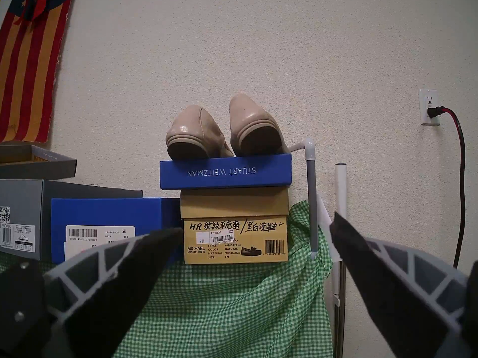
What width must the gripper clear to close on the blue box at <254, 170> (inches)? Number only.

1.4

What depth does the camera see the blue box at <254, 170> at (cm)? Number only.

29.1

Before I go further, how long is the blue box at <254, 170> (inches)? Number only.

6.5

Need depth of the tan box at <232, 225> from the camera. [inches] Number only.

12.7

